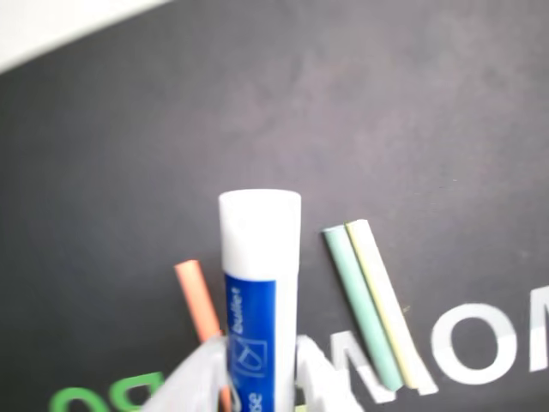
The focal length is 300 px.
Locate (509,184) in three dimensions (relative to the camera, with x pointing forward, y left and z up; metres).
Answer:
(0.130, -0.104, 0.011)

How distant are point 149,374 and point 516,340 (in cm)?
18.4

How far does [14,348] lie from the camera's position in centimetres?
16.8

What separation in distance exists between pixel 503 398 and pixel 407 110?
0.15 m

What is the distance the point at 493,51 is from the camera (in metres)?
0.12

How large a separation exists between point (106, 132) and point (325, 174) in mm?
107

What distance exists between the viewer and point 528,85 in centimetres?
12.4

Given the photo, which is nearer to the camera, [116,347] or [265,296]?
[265,296]

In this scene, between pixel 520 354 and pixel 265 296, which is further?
pixel 520 354

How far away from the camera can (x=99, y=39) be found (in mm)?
139

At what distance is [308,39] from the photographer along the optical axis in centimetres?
13.0

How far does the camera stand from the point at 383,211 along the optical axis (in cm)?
13.7

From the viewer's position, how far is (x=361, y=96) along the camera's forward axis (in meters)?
0.13

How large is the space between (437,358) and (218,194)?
0.431 feet

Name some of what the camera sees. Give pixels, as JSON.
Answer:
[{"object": "blue marker", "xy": [259, 258]}]

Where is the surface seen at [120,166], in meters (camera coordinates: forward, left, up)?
(0.147, 0.075, 0.021)

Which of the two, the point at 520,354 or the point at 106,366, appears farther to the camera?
the point at 106,366

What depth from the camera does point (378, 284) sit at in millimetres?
135
